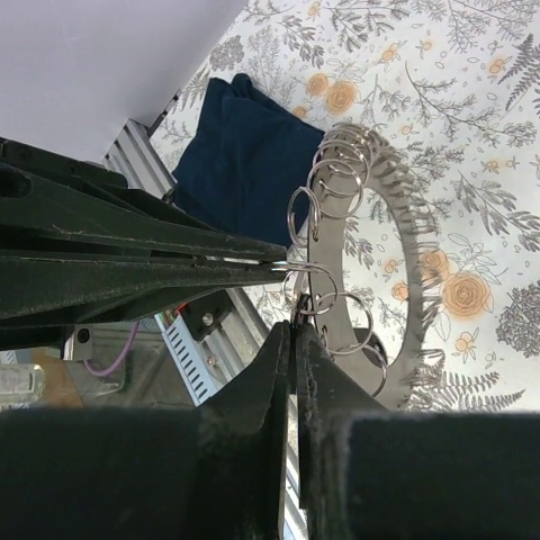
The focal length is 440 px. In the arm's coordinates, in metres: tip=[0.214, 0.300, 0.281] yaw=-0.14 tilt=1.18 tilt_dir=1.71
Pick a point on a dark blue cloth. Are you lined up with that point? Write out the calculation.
Dark blue cloth: pixel (246, 158)
Where the gripper would land if lowered vertically: (479, 356)
Error right in the image ≈ -0.223 m
Error up in the image ≈ 0.229 m
Image right, in the arm's axes = (cos(yaw), sin(yaw)) = (cos(-0.14), sin(-0.14)) = (0.990, -0.140)
Image up, in the arm's axes = (-sin(yaw), cos(yaw)) = (0.140, 0.990)
Move = error right * image right + error up * image up = -0.223 * (0.990, -0.140) + 0.229 * (0.140, 0.990) = (-0.189, 0.258) m
New position = tip + move = (0.214, 0.300) + (-0.189, 0.258) = (0.025, 0.558) m
Length of the move = sqrt((-0.189)^2 + 0.258^2) = 0.320 m
Lined up (within 0.02 m)? 0.320 >= 0.02, so no
